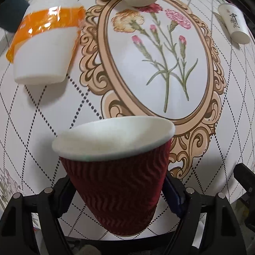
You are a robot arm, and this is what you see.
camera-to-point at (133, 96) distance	0.170 meters
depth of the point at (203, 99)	0.174 meters
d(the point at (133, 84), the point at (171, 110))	0.069 meters
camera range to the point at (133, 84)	0.169 meters
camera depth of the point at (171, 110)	0.174 meters
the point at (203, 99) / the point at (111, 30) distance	0.195 meters
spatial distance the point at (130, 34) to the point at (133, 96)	0.111 meters
